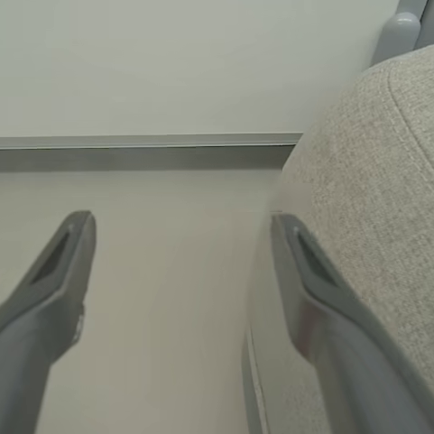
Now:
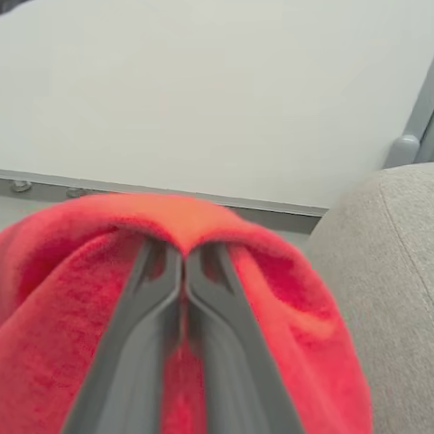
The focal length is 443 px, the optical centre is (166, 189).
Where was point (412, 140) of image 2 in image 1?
[410, 20]
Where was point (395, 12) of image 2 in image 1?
out of view
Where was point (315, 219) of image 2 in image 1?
[287, 149]
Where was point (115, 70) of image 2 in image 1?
out of view
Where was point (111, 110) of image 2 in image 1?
out of view
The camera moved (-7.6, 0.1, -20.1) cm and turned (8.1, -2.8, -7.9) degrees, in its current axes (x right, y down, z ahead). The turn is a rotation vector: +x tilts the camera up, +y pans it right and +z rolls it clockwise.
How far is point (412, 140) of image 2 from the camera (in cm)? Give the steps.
Same point in image 1: (410, 20)
Lens distortion: small
With the camera's turn undone = (410, 20) rotated by (-8.1, 2.8, 7.9) degrees = (446, 120)
Parallax in x = 446 − 412 = 34 px
Pixels from centre = 446 − 166 = 280 px
Depth = (focal length × move right − pixels from centre × move ahead) / parallax = (443 × (-7.6) − 280 × (-20.1)) / 34 = (-3366.8 − (-5628)) / 34 = 2261.2 / 34 = 66.5 cm
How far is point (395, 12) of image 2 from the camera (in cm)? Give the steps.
Same point in image 1: out of view, so can't triangulate
Depth ≈ 57.2 cm
